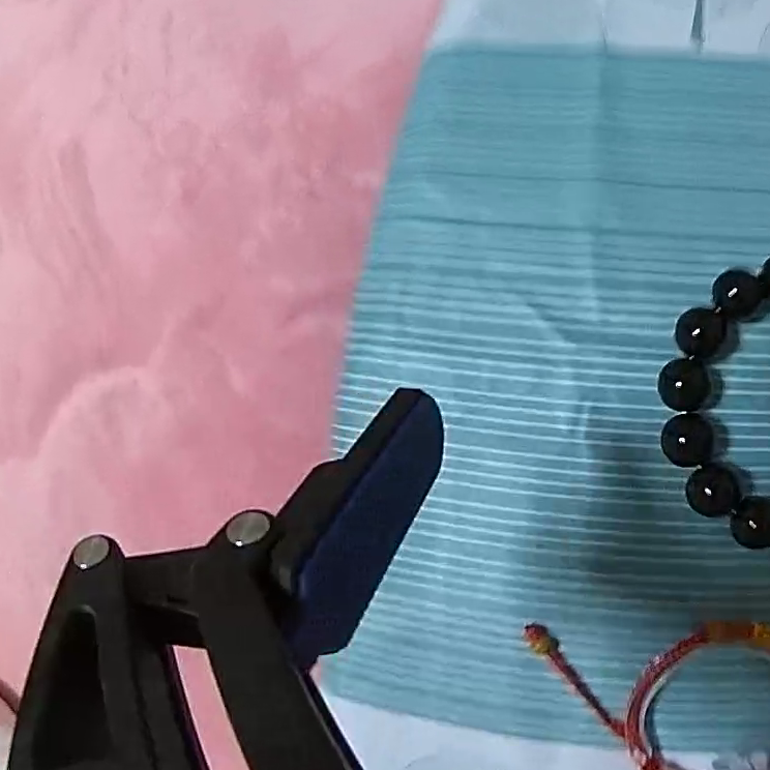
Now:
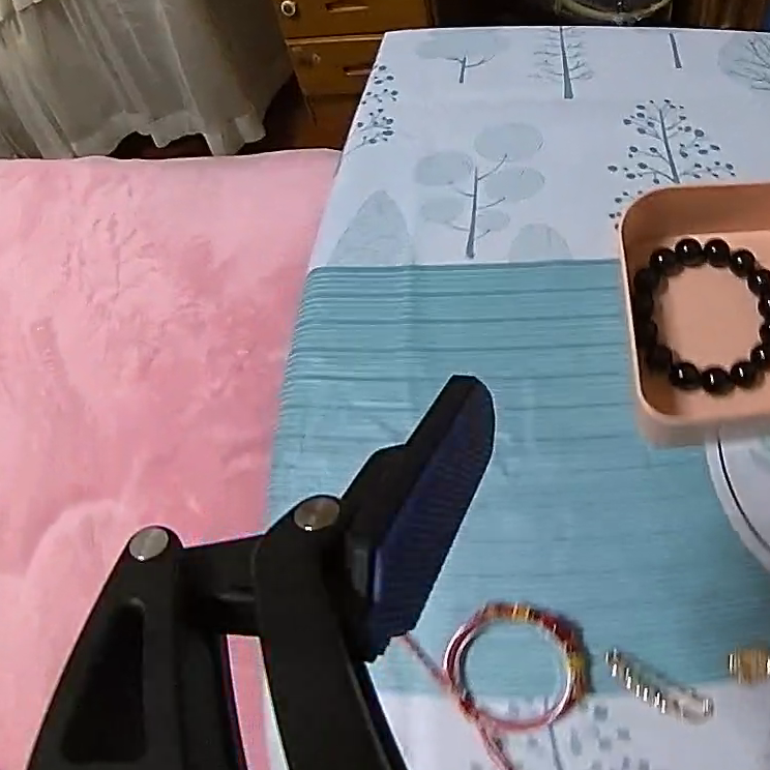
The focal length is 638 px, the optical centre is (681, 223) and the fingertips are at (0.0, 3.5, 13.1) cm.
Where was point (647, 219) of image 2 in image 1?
out of view
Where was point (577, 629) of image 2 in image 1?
out of view
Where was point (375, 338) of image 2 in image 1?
[535, 160]
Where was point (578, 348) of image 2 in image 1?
out of view
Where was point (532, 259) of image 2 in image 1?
out of view
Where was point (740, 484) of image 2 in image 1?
out of view
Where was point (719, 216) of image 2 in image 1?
out of view
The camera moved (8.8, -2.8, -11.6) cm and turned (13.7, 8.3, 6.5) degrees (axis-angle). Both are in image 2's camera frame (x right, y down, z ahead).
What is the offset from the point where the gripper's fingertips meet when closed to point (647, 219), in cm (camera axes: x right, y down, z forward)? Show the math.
In image 1: out of view, so can't triangulate
Depth by eye ≈ 33.9 cm
Right of the camera = (x - centre x) * depth / focal length = (647 - 681) * 33.9 / 638 = -1.8 cm
Down from the camera = (y - centre y) * depth / focal length = (219 - 223) * 33.9 / 638 = -0.2 cm
From the fingertips = (right, down, depth) - fingertips = (-1.8, -0.2, 33.9) - (0.0, 3.5, 13.1) = (-1.8, -3.7, 20.8) cm
Would the fingertips close on that exact spot? no
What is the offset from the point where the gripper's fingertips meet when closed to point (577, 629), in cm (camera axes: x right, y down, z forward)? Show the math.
In image 1: out of view, so can't triangulate
Depth by eye ≈ 24.1 cm
Right of the camera ≈ -4.7 cm
Down from the camera ≈ 18.2 cm
From the fingertips = (right, down, depth) - fingertips = (-4.7, 18.2, 24.1) - (0.0, 3.5, 13.1) = (-4.7, 14.7, 11.0) cm
Would the fingertips close on that exact spot? no
